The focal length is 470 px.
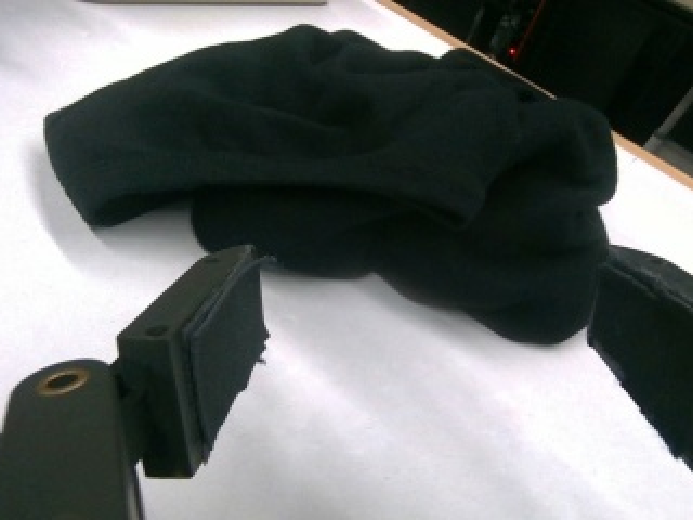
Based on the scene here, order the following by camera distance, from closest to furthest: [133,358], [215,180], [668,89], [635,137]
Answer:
[133,358], [215,180], [668,89], [635,137]

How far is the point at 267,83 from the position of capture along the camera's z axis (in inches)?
7.69

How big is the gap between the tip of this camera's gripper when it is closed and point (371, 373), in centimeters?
6.6

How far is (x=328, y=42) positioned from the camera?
0.213m

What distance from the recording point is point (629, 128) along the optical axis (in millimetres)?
1400

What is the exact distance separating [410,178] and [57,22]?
10.45 inches

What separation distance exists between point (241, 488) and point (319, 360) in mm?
48

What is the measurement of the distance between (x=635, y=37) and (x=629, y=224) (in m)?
1.335

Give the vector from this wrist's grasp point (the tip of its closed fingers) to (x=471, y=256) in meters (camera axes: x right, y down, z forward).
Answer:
(0.029, -0.008, 0.068)

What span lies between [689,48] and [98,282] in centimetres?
160.0

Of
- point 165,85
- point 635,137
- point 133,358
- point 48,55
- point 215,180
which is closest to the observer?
point 133,358

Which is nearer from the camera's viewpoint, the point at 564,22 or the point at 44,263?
the point at 44,263

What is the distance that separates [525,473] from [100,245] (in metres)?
0.170

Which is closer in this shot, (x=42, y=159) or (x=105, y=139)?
(x=105, y=139)

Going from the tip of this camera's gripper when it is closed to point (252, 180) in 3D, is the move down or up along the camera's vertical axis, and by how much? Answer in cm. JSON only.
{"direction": "up", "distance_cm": 3.4}

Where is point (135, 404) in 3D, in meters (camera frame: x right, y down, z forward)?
(-0.029, 0.020, 0.068)

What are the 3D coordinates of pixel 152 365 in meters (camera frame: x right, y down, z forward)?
(-0.027, 0.015, 0.069)

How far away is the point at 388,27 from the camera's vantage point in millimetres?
460

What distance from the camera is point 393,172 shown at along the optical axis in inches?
6.06

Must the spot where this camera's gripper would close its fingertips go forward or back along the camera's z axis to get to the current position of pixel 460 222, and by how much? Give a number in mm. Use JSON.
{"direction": "forward", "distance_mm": 35}

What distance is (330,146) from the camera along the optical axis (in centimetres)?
17.7

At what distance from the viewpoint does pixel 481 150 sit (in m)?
0.158

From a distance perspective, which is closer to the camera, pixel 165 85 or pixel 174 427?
pixel 174 427

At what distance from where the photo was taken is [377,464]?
144 mm

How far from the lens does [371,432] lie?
0.496 feet

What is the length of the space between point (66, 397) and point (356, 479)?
0.097m

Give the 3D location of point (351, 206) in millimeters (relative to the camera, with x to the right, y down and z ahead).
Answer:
(2, -19, 166)
